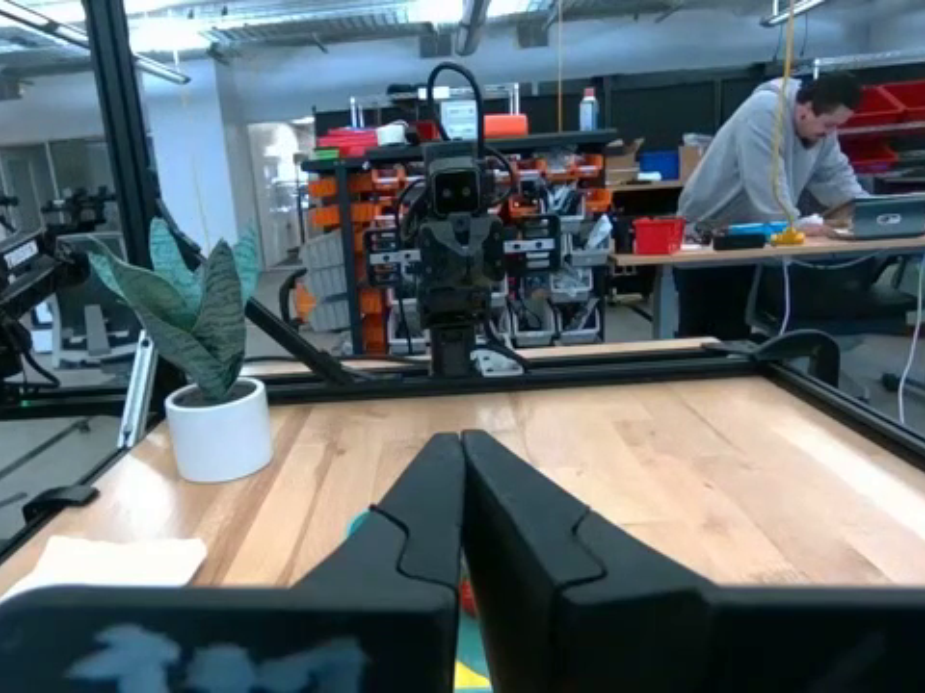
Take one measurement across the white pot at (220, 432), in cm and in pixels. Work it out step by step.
True span ≈ 8.9 cm
Edges: (171, 438), (269, 424)
Apparent span = sqrt((269 - 171)^2 + (438 - 424)^2) = 99 px
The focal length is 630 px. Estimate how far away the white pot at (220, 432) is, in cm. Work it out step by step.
Distance from the camera = focal length * true span / apparent span = 630 * 8.9 / 99 = 56.6 cm
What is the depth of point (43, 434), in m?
3.199
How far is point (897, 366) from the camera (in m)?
2.938
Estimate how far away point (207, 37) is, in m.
4.784
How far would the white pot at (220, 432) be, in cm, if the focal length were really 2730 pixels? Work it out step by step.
Distance from the camera = focal length * true span / apparent span = 2730 * 8.9 / 99 = 245.4 cm
